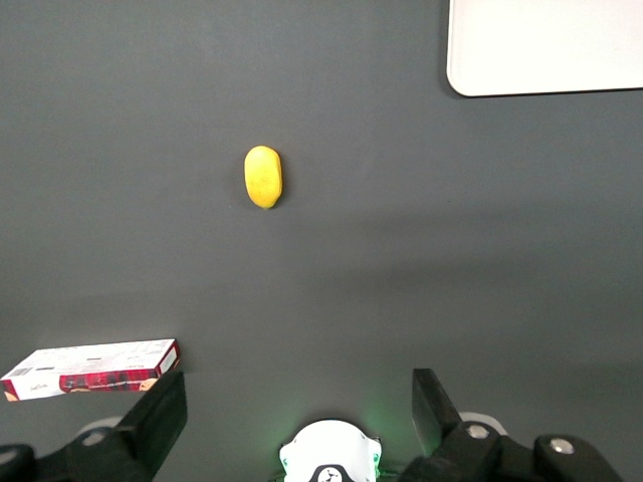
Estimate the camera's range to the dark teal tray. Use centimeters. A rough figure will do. This image doesn't seem to have a dark teal tray in it.
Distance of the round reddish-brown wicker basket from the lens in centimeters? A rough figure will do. I don't see the round reddish-brown wicker basket anywhere in the frame.
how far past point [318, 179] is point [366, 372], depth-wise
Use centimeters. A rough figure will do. About 10 cm
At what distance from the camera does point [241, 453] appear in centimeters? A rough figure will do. About 74 cm
